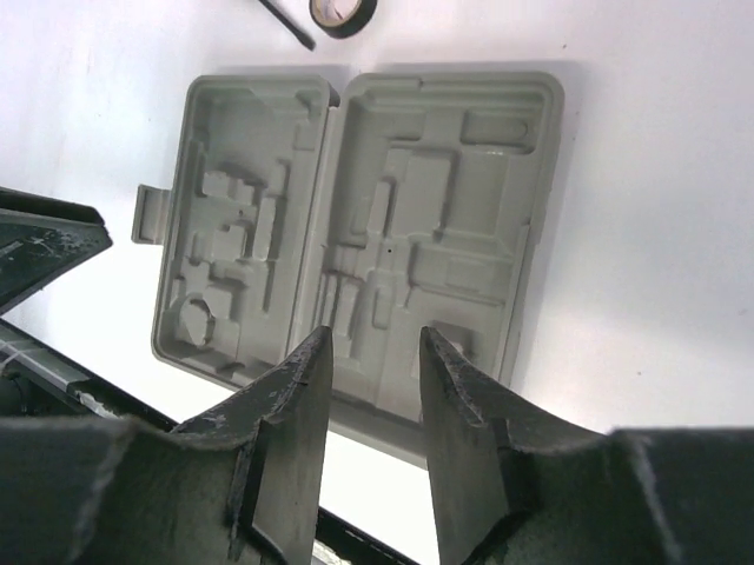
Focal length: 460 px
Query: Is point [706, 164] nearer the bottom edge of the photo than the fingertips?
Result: No.
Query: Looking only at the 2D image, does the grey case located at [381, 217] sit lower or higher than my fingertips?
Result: The grey case located at [381, 217] is higher in the 2D image.
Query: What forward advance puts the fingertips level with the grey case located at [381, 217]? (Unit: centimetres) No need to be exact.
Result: It's 11 centimeters.
